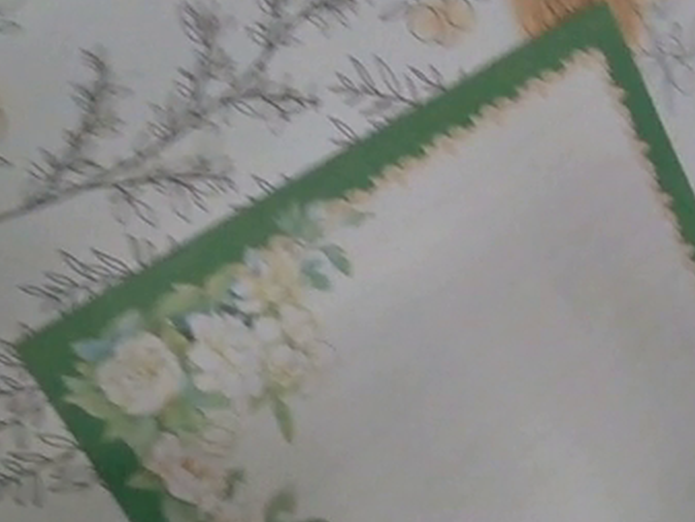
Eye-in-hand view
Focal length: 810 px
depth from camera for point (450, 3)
19.8 cm

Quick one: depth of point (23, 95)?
15.6 cm

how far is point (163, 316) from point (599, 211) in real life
11.8 cm

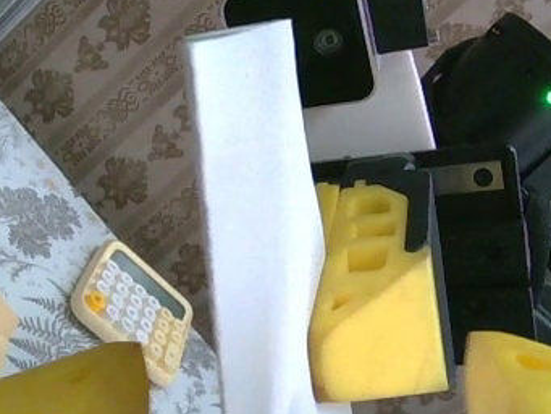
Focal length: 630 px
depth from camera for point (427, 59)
68.8 cm

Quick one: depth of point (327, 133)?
20.5 cm

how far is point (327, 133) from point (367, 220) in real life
5.2 cm

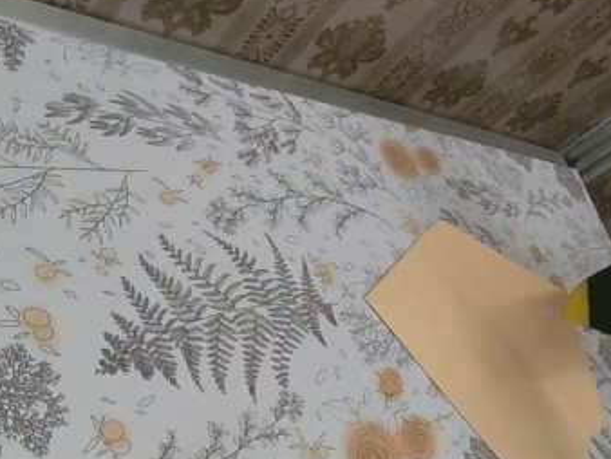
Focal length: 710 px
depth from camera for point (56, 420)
30.5 cm

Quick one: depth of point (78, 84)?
41.4 cm

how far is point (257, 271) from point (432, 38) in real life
29.0 cm

